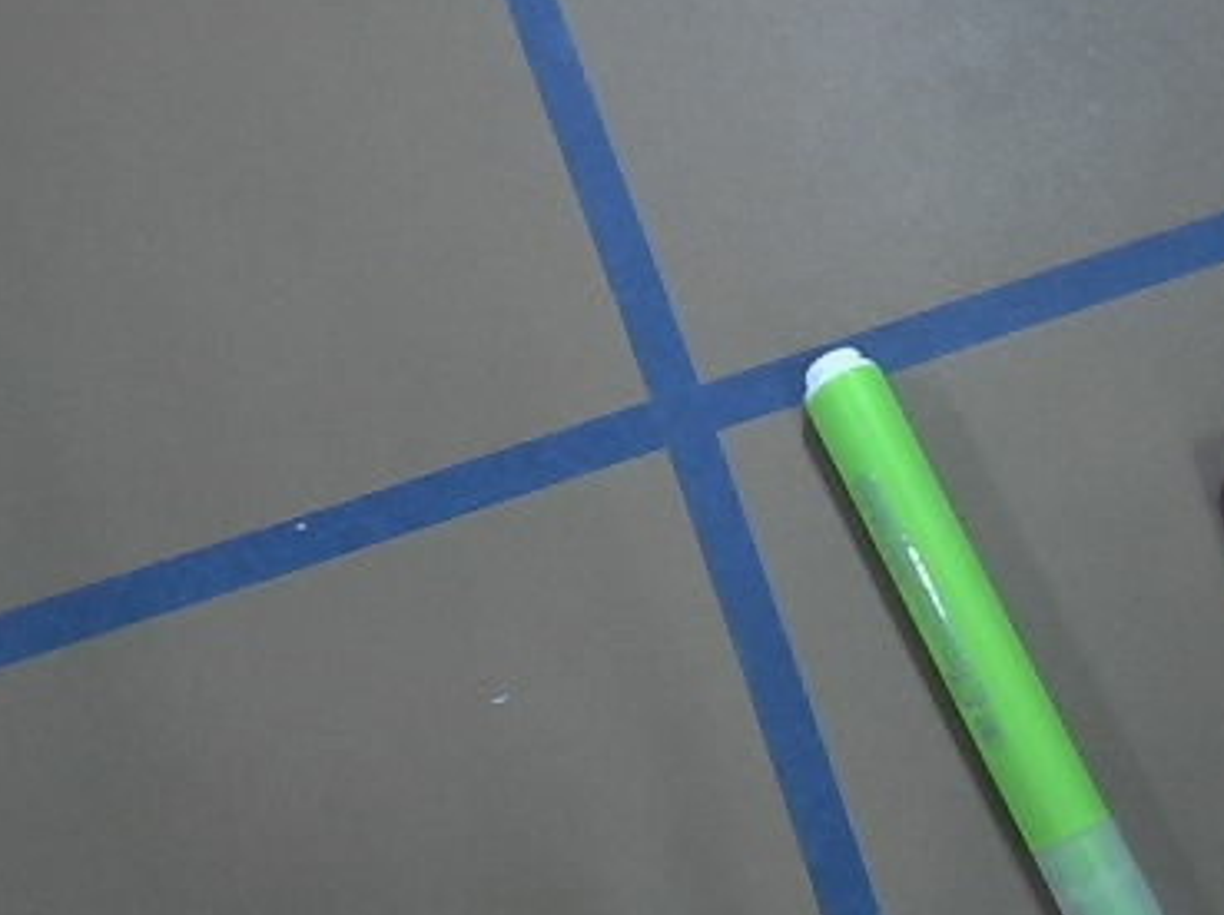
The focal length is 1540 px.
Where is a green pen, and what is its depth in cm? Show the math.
Position in the image: (1049, 797)
Opposite edges: (961, 711), (1035, 673)
Span in pixels = √((1035 - 961)² + (711 - 673)²) = 83 px
True span ≈ 1.5 cm
Distance = focal length · true span / span in pixels = 1540 · 1.5 / 83 = 27.8 cm
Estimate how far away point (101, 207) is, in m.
0.31
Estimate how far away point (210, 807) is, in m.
0.28
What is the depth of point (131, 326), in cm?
30.5
